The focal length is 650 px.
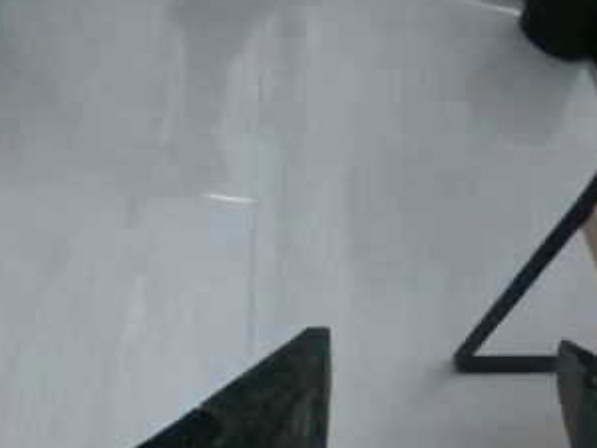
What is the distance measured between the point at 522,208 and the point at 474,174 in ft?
0.147

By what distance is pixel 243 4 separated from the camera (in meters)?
0.544

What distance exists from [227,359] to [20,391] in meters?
0.098

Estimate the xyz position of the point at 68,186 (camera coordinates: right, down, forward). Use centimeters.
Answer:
(-13.2, -2.2, 39.1)

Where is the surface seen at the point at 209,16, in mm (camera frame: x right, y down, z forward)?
(-68, -162, 521)

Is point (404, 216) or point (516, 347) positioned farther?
point (404, 216)

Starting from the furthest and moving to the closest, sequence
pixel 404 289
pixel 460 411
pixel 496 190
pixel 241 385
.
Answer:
pixel 496 190 > pixel 404 289 > pixel 460 411 > pixel 241 385

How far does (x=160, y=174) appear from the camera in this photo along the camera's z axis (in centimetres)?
41.3

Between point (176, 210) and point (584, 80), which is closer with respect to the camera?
point (176, 210)

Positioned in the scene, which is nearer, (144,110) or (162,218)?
(162,218)

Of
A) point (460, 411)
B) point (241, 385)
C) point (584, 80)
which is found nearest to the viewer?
point (241, 385)

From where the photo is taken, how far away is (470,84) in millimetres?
558

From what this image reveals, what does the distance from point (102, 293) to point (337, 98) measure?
0.781ft

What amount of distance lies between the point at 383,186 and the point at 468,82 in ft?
0.550

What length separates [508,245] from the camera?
44.9cm

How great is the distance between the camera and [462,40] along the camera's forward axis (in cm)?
59.7

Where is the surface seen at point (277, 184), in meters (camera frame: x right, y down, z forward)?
(-0.012, -0.026, 0.432)

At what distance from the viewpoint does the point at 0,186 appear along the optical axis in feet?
1.248

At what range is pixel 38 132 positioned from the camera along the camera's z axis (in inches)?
16.16

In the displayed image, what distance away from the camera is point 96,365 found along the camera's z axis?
33.0cm

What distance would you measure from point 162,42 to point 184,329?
23.5 centimetres

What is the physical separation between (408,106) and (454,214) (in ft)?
0.358

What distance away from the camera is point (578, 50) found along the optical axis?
610mm
